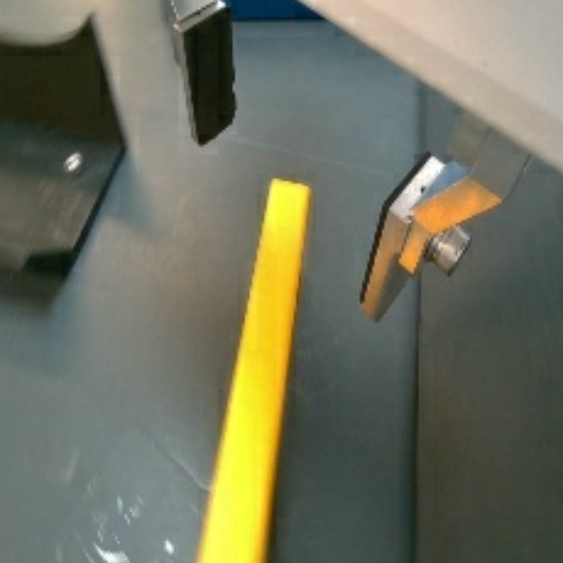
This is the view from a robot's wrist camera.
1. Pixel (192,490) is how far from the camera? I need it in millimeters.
Depth: 180 mm.
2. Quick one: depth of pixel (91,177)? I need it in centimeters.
I'd estimate 24.7 cm.
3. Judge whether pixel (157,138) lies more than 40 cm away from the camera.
no
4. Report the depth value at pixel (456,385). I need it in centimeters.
18.4 cm from the camera.
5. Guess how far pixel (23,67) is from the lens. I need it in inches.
The camera is 9.2 in from pixel (23,67).
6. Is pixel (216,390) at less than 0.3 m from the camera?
yes
